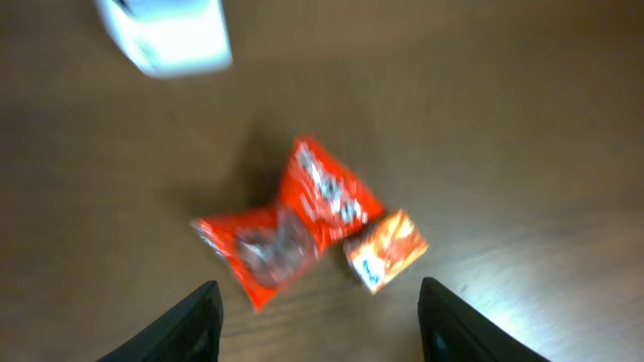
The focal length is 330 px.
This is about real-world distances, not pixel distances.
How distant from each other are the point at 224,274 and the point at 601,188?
1.397 ft

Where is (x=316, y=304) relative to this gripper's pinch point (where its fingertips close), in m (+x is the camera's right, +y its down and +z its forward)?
(-0.006, 0.085, 0.223)

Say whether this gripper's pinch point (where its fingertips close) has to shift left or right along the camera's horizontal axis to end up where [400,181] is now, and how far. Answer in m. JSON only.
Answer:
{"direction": "right", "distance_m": 0.079}

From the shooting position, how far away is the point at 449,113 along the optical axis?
0.344m

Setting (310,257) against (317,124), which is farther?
(317,124)

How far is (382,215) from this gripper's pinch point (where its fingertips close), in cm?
22.2

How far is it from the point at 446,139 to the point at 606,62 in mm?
225

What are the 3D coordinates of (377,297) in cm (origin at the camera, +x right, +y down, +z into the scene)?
(5.4, 11.6, 32.8)

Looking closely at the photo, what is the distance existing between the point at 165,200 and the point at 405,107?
250 mm

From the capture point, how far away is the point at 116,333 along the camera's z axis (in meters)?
0.290

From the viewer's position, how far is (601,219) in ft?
1.221

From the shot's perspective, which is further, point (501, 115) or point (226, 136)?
point (501, 115)

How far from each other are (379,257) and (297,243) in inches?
3.02

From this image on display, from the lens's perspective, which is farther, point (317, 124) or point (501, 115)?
point (501, 115)

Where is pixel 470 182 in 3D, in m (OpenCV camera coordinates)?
(0.156, 0.000, 0.346)

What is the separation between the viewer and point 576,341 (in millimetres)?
364

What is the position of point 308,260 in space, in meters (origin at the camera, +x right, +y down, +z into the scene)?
(-0.014, 0.070, 0.292)

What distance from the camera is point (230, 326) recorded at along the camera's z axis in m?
0.305

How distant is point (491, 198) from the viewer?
1.148 ft

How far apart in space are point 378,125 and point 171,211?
0.708 feet

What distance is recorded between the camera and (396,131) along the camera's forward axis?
334mm

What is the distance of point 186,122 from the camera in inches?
11.90

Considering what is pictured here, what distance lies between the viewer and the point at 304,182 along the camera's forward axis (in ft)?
0.892

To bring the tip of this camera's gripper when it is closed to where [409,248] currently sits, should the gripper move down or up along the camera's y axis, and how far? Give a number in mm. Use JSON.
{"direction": "down", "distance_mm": 28}

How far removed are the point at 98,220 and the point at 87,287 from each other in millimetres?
59
